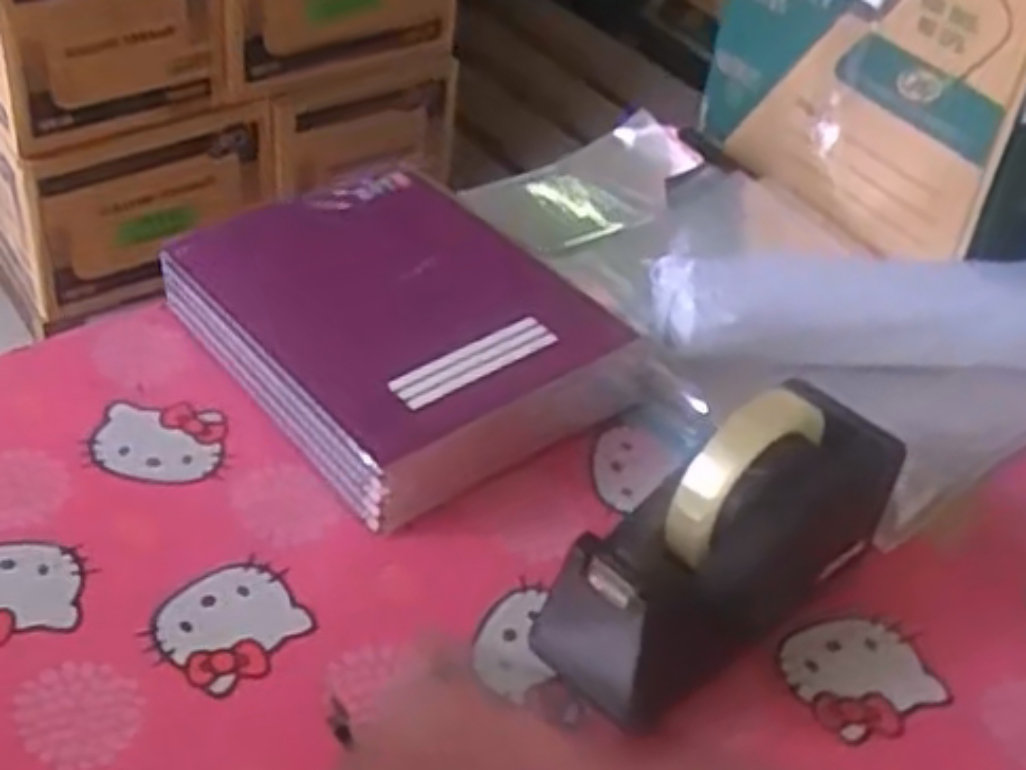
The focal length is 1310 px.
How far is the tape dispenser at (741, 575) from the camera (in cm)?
67.1
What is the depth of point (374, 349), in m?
0.815
